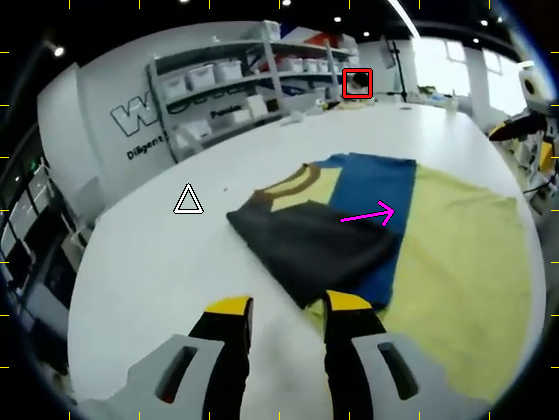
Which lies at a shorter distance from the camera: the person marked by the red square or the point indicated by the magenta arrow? The point indicated by the magenta arrow is closest.
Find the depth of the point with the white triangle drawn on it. It's 15.0 inches away.
